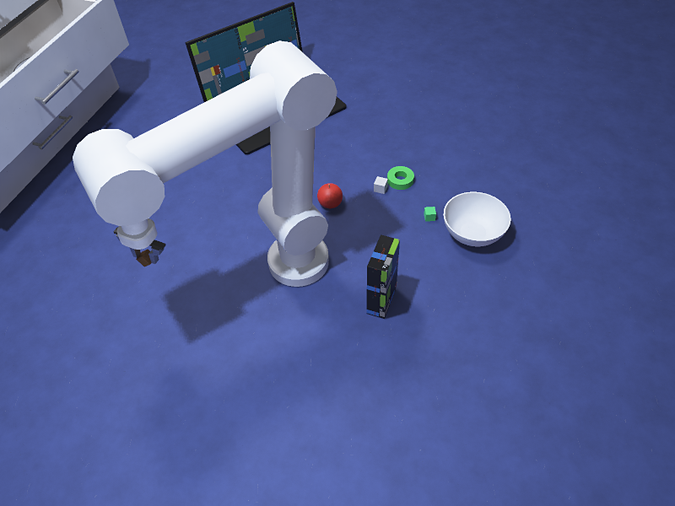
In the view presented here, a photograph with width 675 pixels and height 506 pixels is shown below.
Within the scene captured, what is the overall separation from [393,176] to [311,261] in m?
0.354

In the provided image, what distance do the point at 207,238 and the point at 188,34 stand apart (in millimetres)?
952

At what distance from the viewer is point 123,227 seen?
3.245 feet

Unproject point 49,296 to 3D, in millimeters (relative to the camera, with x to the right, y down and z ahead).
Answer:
(-663, 100, 1330)

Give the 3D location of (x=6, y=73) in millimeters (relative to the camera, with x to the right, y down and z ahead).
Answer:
(-869, -470, 1516)

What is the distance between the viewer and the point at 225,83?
170.2 centimetres

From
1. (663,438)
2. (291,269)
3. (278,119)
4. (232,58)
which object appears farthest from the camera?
(232,58)

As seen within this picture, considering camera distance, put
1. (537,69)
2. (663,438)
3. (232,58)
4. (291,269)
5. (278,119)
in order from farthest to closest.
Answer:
(537,69), (232,58), (291,269), (663,438), (278,119)

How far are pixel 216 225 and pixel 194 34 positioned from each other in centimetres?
91.6

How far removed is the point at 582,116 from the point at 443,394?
98.0 cm

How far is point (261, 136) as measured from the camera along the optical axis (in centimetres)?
163.9

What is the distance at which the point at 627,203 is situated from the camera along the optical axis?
144.4cm

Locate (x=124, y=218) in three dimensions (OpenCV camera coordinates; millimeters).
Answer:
(-337, -54, 913)

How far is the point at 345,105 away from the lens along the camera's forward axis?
5.619 feet

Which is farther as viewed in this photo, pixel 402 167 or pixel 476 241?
pixel 402 167

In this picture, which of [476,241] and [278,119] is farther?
[476,241]

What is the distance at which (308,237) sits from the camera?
1.218 meters

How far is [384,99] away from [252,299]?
791 mm

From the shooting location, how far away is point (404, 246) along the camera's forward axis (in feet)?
4.540

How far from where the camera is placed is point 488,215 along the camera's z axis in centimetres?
141.1

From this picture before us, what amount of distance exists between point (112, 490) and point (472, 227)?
95.7 cm

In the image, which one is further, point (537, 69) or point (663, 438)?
point (537, 69)

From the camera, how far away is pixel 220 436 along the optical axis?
3.635 feet
